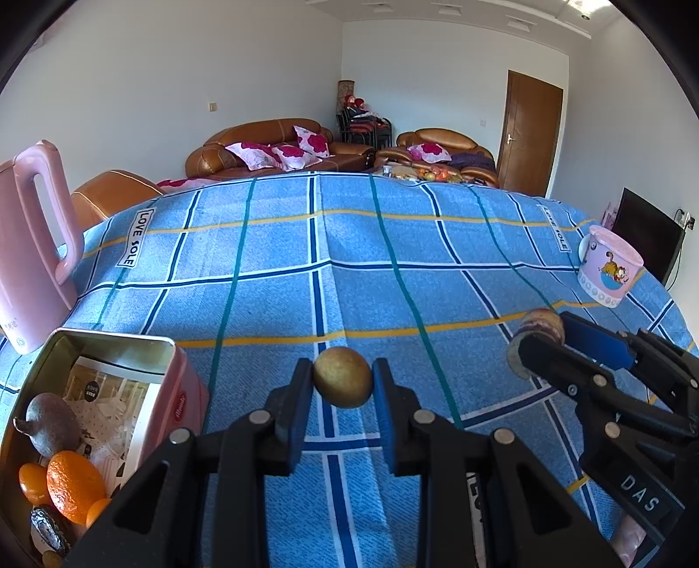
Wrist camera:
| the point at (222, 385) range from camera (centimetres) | 15.7 |
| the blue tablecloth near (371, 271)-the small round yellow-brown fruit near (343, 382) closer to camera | small round yellow-brown fruit |
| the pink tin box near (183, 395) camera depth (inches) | 4.6 |
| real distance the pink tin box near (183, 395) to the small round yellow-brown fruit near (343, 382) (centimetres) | 8.7 |
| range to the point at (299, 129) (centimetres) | 257.6 |
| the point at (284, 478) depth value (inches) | 4.5 |
